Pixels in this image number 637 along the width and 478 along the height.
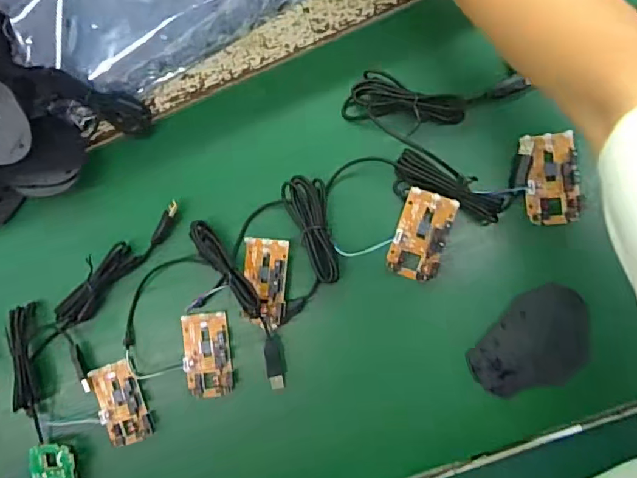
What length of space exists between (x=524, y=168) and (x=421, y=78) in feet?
0.445

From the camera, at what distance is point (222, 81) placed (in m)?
0.467

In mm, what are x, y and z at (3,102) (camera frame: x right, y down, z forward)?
(-290, -125, 439)

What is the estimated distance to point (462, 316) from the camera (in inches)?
19.68

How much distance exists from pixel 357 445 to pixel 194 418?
0.606 ft

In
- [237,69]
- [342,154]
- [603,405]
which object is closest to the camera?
[603,405]

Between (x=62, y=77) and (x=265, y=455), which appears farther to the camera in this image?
(x=265, y=455)

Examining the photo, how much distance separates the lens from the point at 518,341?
421mm

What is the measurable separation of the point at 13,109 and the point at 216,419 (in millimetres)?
368

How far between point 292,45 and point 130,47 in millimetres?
154

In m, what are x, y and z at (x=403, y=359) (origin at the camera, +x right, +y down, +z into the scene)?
(0.095, 0.134, 0.533)

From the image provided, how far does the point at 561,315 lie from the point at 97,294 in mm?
438

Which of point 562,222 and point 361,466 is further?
point 361,466

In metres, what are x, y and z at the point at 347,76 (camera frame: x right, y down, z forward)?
(0.030, -0.166, 0.489)

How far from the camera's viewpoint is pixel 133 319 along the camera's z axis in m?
0.488

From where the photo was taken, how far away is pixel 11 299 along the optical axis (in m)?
0.721

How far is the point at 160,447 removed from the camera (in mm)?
492

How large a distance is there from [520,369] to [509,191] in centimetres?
15.7

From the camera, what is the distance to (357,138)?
506 millimetres

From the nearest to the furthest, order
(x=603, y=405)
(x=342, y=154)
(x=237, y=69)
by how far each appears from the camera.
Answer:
(x=603, y=405)
(x=237, y=69)
(x=342, y=154)

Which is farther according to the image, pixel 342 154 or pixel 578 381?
pixel 342 154

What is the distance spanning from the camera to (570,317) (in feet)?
1.390

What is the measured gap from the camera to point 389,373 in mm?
539
